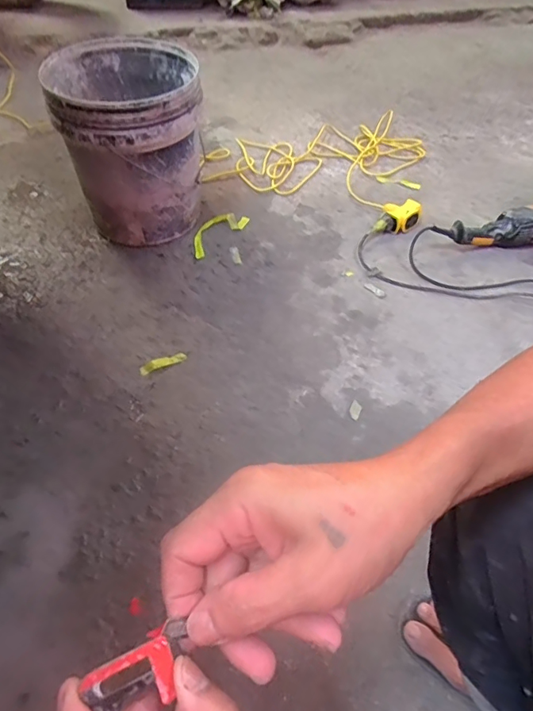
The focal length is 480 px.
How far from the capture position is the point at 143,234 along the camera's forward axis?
1.047 metres

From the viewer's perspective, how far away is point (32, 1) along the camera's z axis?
5.304ft

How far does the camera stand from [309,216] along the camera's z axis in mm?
1149

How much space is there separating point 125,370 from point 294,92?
1160 millimetres

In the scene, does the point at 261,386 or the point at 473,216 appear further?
the point at 473,216

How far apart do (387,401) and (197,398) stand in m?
0.332

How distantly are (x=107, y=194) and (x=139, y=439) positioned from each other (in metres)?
0.494

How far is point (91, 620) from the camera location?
621mm

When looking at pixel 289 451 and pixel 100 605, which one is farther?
pixel 289 451

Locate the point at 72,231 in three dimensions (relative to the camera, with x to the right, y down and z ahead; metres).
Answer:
(-0.441, -0.282, 1.092)

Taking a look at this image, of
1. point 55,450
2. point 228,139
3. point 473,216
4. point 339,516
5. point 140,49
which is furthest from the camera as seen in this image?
point 228,139

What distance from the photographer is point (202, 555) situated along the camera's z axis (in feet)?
0.720

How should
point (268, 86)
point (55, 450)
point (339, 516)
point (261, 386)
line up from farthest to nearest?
point (268, 86) → point (261, 386) → point (55, 450) → point (339, 516)

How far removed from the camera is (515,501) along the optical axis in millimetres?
328

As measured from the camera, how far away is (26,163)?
122.9 cm

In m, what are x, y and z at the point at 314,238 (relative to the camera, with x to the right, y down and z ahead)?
(0.111, -0.270, 1.109)

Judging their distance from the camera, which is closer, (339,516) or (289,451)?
(339,516)

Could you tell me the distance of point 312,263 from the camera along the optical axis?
3.450 feet

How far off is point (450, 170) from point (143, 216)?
33.65 inches

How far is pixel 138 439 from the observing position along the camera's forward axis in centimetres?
78.9

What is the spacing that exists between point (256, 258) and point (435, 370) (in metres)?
0.452

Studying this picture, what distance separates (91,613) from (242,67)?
1657mm

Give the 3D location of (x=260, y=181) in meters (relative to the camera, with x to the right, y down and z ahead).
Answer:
(-0.015, -0.445, 1.228)
